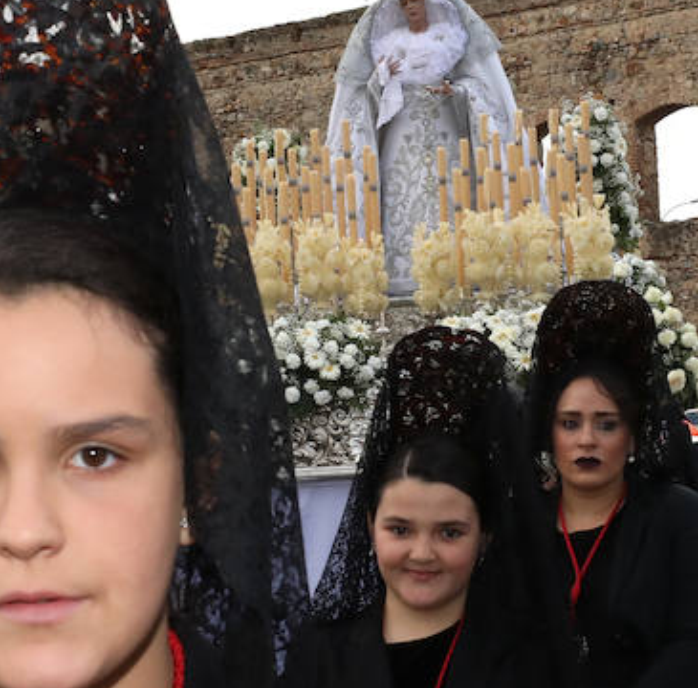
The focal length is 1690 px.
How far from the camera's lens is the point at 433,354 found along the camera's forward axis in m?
3.37

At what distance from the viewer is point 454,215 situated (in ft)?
25.6

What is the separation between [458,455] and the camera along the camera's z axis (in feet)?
10.7

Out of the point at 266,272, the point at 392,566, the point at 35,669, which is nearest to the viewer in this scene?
the point at 35,669

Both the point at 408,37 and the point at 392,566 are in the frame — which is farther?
the point at 408,37

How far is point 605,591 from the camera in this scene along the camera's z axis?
381cm

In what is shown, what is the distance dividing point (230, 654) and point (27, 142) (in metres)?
0.52

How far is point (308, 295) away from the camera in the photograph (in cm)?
754

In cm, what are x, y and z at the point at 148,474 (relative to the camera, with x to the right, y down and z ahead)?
(-17, 11, 141)

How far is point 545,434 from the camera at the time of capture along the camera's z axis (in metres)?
4.03

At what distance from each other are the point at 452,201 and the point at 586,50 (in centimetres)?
2027

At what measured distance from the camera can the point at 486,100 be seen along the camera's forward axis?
28.4 ft

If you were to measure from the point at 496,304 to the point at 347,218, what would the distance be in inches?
56.4

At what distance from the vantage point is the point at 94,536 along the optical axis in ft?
4.46

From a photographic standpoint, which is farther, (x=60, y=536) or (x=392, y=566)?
(x=392, y=566)

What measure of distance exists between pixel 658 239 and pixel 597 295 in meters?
23.2

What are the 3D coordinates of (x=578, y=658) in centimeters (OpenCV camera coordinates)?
(43, 59, 321)

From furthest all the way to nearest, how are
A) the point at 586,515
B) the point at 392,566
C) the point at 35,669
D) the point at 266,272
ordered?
the point at 266,272, the point at 586,515, the point at 392,566, the point at 35,669

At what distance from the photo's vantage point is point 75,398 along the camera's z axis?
1385 millimetres

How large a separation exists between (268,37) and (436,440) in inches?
1060

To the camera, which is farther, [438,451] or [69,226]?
[438,451]

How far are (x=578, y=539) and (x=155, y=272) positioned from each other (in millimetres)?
2587

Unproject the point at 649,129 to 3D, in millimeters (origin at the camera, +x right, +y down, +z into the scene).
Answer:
(4734, -3409, 27373)
